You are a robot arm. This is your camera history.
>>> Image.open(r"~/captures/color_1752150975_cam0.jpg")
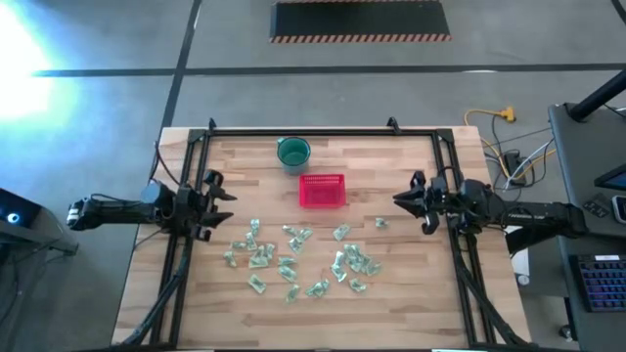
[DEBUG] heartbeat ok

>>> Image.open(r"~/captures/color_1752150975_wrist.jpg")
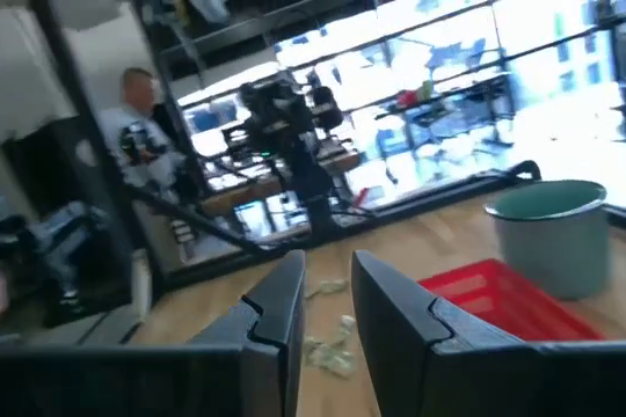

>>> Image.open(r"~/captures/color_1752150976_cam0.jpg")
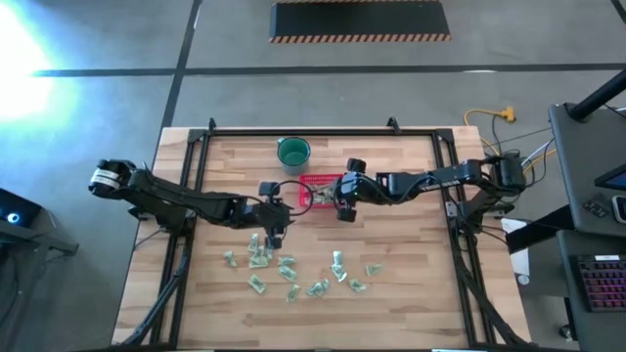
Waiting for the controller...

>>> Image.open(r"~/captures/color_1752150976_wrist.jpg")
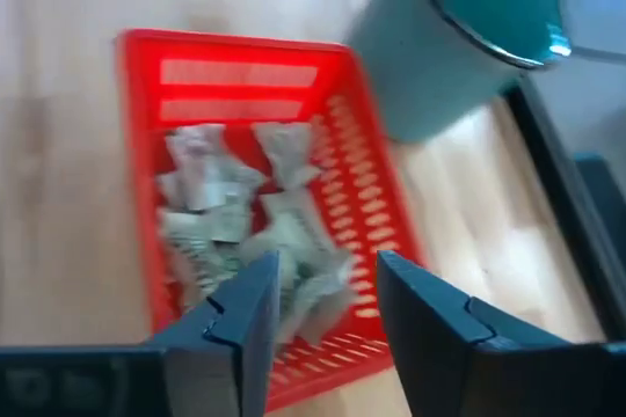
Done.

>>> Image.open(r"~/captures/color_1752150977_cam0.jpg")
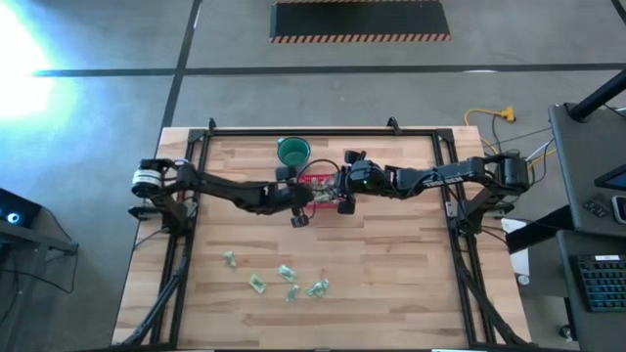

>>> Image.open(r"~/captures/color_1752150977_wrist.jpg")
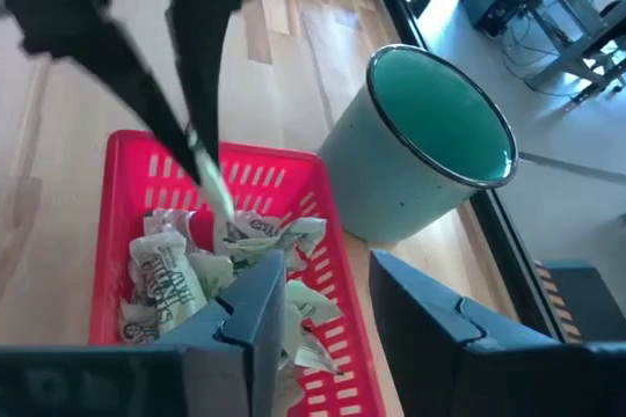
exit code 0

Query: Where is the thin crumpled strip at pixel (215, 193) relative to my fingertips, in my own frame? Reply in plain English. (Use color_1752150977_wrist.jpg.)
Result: The move that takes the tool tip to the thin crumpled strip at pixel (215, 193), in its own frame, is 4.7 centimeters left, 0.3 centimeters up and 6.1 centimeters forward.
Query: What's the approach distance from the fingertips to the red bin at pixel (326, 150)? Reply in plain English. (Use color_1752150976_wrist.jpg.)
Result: For the fingertips to be even with the red bin at pixel (326, 150), the arm must advance 11.6 centimeters.
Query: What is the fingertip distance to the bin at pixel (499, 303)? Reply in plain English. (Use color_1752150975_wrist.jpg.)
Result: The bin at pixel (499, 303) lies roughly 34.9 centimeters from the fingertips.
